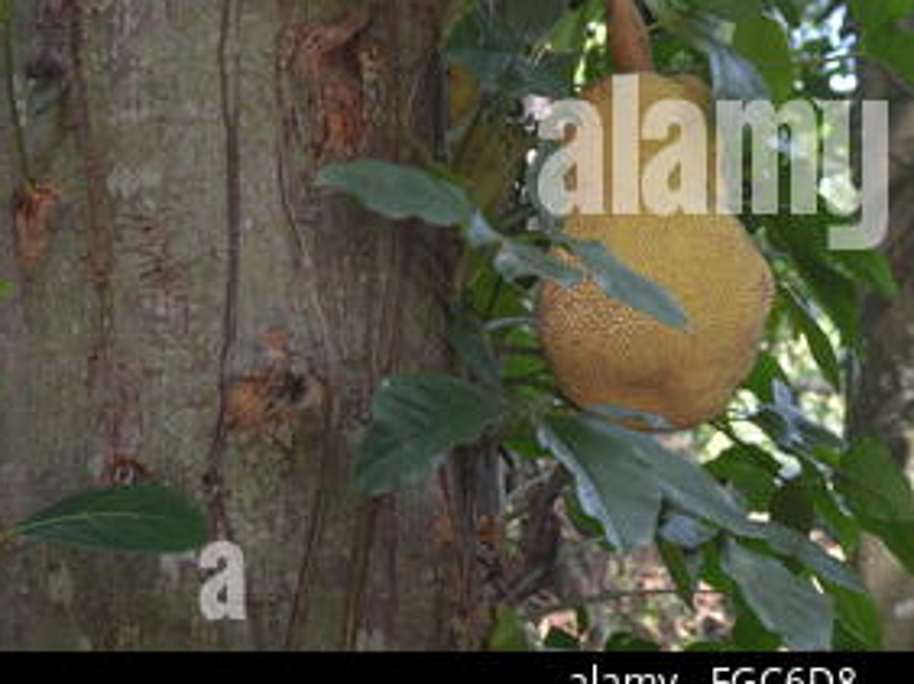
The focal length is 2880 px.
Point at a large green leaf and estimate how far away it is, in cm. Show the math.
Position in the image: (636, 478)
Edge pixels: (542, 436), (756, 533)
Apparent span = √((756 - 542)² + (533 - 436)²) = 235 px
Real span ≈ 17.2 cm
Distance = focal length · real span / apparent span = 2880 · 17.2 / 235 = 210.8 cm
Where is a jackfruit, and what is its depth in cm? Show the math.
Position in the image: (672, 260)
Edge pixels: (656, 426), (666, 79)
Apparent span = √((666 - 656)² + (426 - 79)²) = 347 px
Real span ≈ 28.2 cm
Distance = focal length · real span / apparent span = 2880 · 28.2 / 347 = 234.1 cm
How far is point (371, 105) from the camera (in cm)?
227.1
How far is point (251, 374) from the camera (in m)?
2.137
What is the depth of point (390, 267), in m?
2.236
